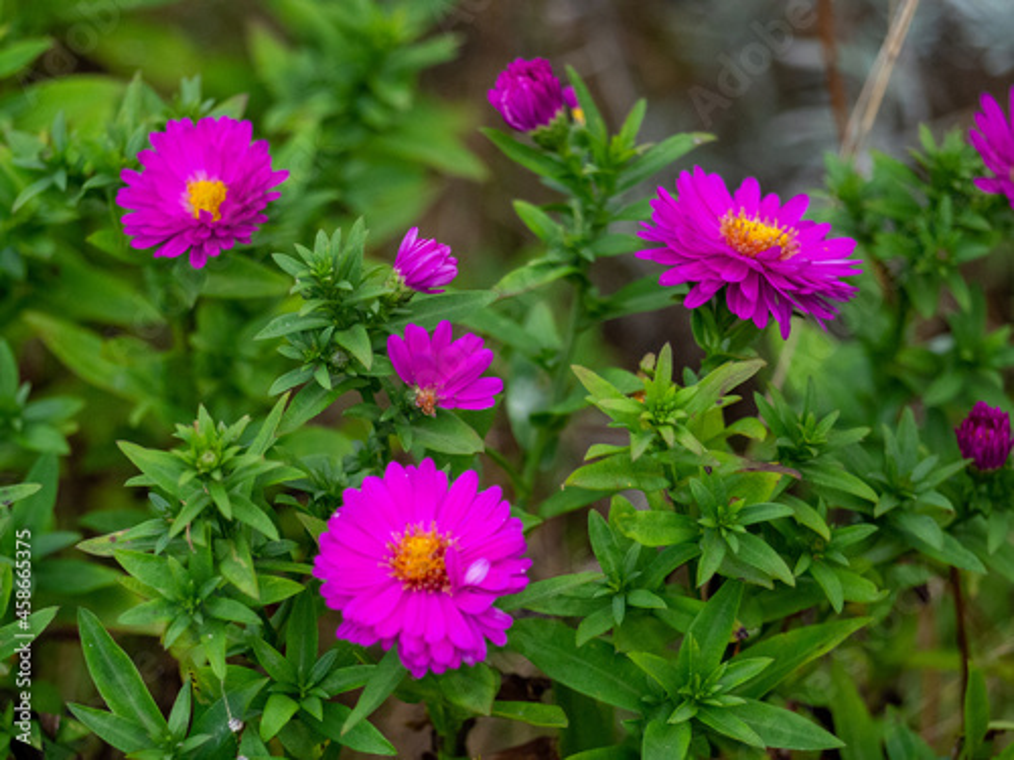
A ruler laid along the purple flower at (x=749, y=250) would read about 3 cm.
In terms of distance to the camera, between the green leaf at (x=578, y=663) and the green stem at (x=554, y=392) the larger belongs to the green stem.
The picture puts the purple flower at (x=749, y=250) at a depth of 23 cm.
